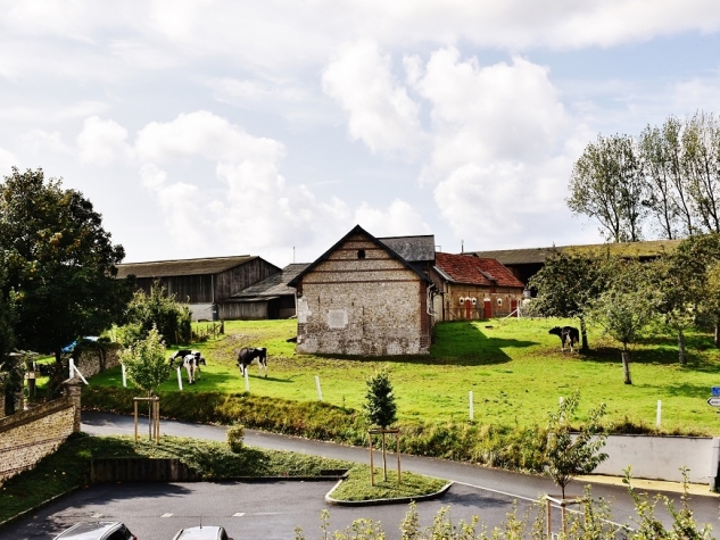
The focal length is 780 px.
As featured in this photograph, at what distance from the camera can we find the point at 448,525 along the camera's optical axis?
12.2 m

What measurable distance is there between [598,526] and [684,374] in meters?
31.0

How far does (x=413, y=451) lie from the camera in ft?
98.0

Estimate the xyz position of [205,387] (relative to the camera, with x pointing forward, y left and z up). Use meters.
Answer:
(38.12, 7.51, -5.69)

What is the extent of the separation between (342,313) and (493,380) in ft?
42.5

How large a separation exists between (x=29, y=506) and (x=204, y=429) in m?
9.85

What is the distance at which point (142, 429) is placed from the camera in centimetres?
3255

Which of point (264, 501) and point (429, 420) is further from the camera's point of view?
point (429, 420)

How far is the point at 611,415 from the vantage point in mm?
29964

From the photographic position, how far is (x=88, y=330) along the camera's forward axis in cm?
4000

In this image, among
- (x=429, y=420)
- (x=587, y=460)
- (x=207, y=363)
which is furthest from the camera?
(x=207, y=363)

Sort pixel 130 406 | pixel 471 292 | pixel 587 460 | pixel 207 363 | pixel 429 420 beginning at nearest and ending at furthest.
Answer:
1. pixel 587 460
2. pixel 429 420
3. pixel 130 406
4. pixel 207 363
5. pixel 471 292

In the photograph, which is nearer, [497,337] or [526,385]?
[526,385]

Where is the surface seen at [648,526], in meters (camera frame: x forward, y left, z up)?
(11.14, -4.13, -3.68)

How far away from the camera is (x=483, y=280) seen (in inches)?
2659

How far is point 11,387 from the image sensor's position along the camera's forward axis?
32442 millimetres

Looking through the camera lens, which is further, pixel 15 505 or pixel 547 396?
pixel 547 396

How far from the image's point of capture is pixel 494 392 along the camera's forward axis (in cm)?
3575

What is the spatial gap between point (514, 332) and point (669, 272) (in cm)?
1201

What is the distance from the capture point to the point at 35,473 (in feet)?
87.5

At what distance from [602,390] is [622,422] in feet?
28.3

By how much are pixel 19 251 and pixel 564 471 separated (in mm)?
31017

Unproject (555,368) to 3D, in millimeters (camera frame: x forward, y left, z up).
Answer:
(41906, -10514, -5319)
